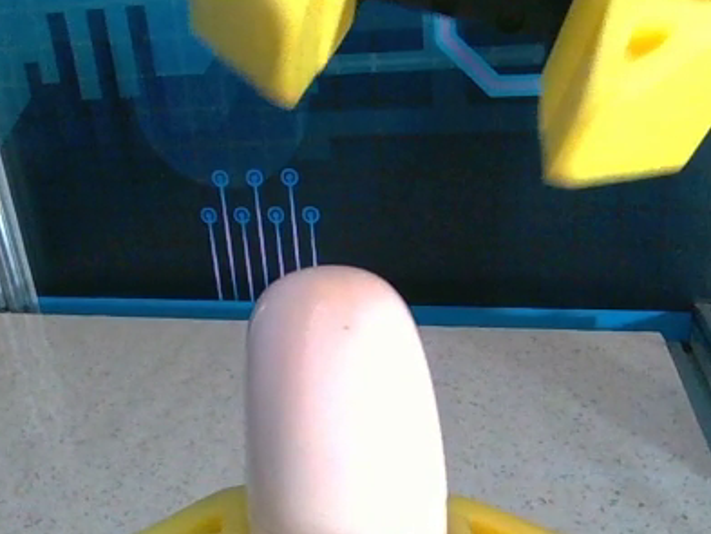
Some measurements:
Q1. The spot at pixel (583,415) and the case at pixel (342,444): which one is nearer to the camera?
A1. The case at pixel (342,444).

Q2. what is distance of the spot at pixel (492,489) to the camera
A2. 44.2 cm.

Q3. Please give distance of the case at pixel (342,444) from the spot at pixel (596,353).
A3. 56.4 cm.

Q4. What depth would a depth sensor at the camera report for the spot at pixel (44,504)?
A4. 45.7 cm.

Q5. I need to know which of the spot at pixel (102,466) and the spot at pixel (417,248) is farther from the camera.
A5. The spot at pixel (417,248).

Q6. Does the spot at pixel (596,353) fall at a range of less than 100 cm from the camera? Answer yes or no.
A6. Yes.

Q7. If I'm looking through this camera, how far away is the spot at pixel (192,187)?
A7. 72.3 cm.

